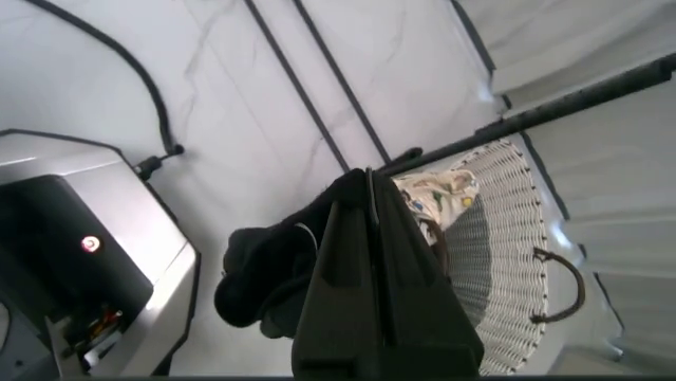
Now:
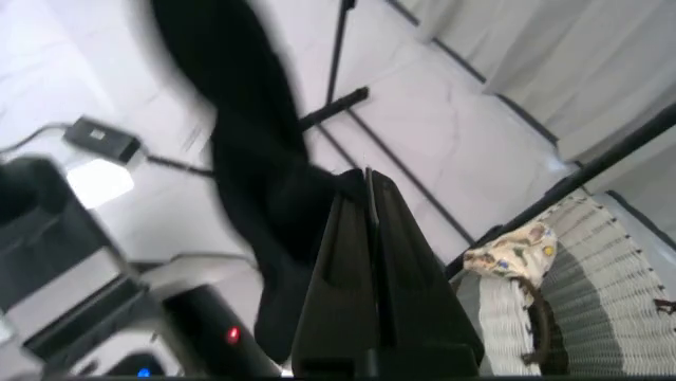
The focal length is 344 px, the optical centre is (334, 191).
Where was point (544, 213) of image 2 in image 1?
[470, 153]
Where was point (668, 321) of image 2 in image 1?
[538, 267]
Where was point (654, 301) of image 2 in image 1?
[534, 248]
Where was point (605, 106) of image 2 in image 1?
[550, 43]
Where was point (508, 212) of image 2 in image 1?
[430, 134]
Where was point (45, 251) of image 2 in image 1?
out of view
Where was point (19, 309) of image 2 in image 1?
out of view
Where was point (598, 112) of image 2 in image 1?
[541, 48]
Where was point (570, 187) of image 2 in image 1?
[504, 132]
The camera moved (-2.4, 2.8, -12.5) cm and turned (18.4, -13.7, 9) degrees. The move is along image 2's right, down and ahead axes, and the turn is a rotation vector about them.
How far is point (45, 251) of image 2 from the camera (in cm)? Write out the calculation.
In image 1: out of view, so can't triangulate
Depth ≈ 48.3 cm
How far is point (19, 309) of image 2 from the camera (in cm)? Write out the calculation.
In image 1: out of view, so can't triangulate
Depth ≈ 44.8 cm
